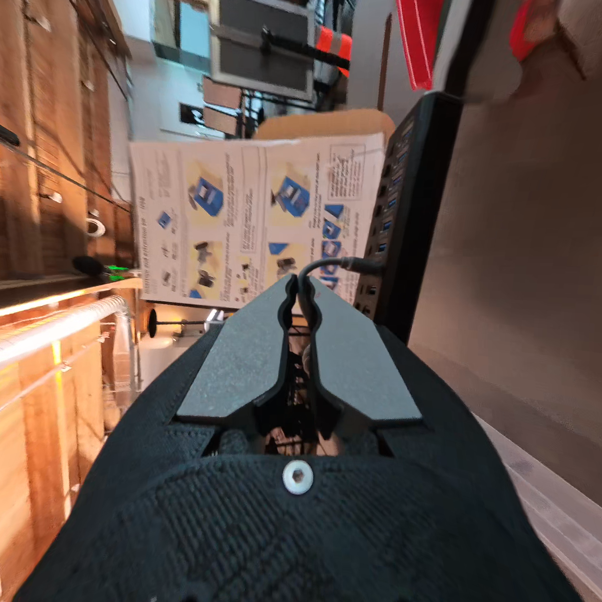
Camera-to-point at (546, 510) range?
roughly 8.1 inches
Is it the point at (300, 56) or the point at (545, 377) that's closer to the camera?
the point at (545, 377)
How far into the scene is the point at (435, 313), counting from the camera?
roughly 15.5 inches
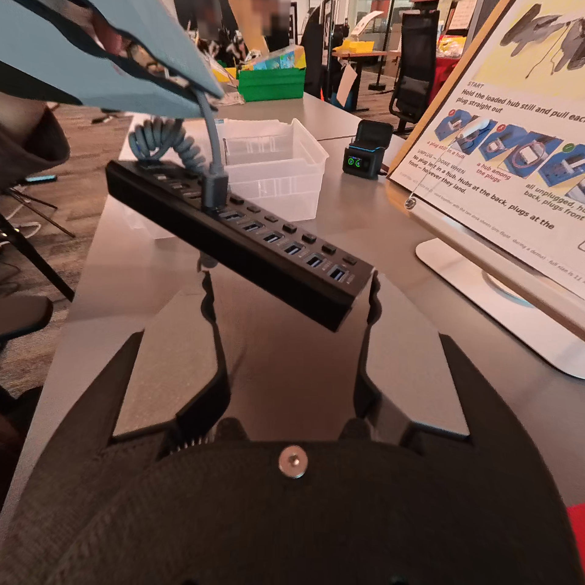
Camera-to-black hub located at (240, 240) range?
roughly 4.8 inches
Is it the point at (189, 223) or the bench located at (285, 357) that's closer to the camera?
the point at (189, 223)
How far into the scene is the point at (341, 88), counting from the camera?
roughly 144.6 inches
